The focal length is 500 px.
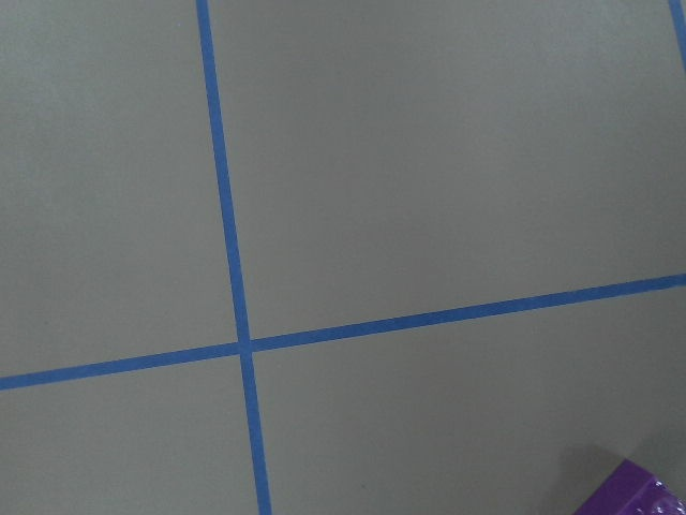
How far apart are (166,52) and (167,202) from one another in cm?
13.0

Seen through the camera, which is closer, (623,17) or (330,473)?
(330,473)

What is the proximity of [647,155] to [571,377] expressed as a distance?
192 mm

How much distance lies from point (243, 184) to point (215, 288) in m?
0.089

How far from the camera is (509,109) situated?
41.4 centimetres

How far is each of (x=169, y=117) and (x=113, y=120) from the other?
1.91 inches

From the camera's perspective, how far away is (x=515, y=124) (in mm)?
413

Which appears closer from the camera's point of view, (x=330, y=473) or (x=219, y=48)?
(x=330, y=473)

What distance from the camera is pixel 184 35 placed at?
42.6cm

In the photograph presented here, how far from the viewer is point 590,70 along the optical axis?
16.37 inches

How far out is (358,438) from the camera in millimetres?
395

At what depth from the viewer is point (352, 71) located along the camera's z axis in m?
0.420

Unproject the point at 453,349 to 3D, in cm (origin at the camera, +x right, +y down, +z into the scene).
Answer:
(8.8, 7.1, 39.9)

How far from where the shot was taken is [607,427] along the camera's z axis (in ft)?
1.284

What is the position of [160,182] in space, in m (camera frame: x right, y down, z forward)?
(-0.153, -0.065, 0.416)

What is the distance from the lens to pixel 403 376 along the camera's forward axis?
399 millimetres

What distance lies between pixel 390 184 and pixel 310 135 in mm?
78

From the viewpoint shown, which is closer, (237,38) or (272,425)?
(272,425)

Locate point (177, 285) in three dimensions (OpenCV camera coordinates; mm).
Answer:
(-136, 21, 408)

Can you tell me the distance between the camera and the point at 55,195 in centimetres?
41.7

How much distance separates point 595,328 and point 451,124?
0.201 m
